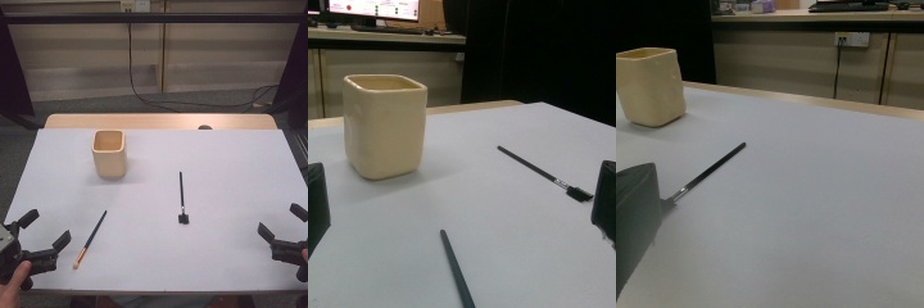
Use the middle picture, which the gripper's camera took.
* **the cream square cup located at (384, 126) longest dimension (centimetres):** 13.6
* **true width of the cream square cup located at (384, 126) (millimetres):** 95
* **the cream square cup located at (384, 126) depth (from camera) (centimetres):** 30.0
